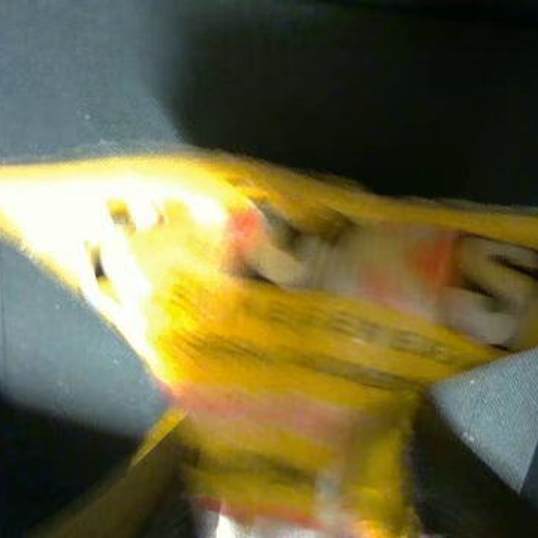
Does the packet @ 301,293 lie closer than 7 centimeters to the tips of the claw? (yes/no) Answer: yes
